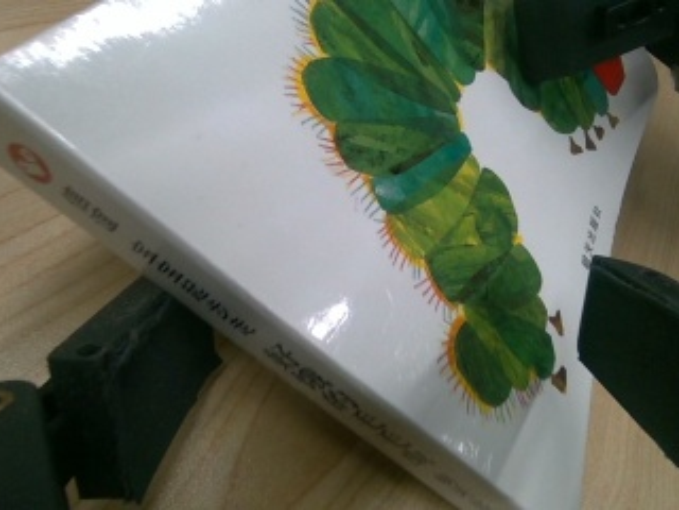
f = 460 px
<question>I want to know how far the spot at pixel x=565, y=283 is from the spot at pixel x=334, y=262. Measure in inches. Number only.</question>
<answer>2.4</answer>
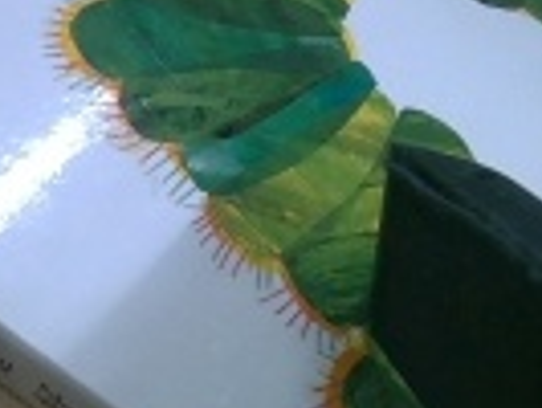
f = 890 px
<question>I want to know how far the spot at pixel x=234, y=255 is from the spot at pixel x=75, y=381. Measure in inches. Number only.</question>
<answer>0.9</answer>
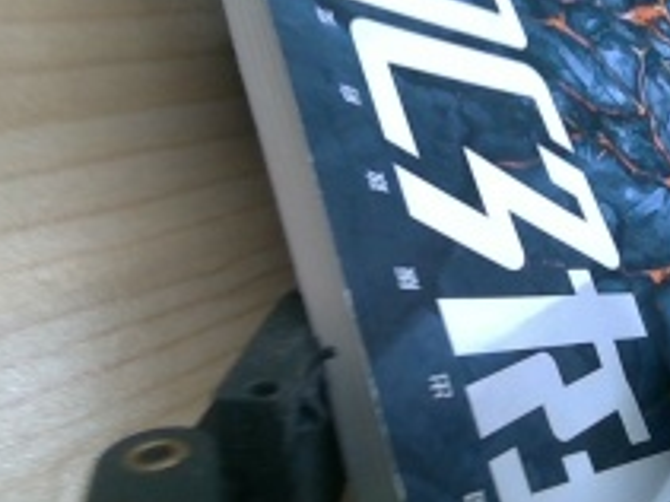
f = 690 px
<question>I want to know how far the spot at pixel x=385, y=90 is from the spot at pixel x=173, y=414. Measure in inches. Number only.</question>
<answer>2.4</answer>
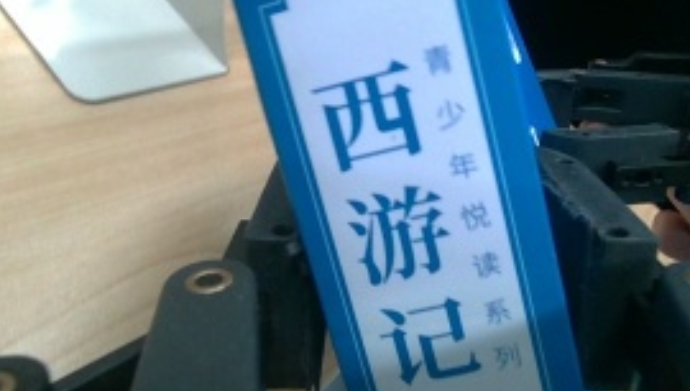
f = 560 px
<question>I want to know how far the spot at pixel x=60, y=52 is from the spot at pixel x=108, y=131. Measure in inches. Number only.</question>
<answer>1.9</answer>
